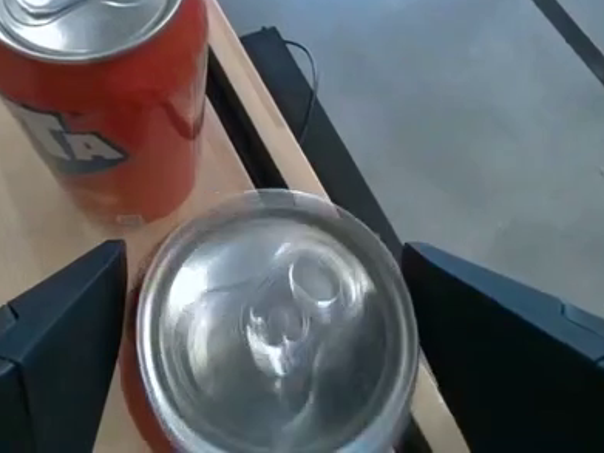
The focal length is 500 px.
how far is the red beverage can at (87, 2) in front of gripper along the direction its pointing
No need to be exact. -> 0.04 meters ahead.
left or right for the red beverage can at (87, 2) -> My answer: left.
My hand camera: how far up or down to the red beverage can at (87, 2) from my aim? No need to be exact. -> Jog 0.05 meters up.
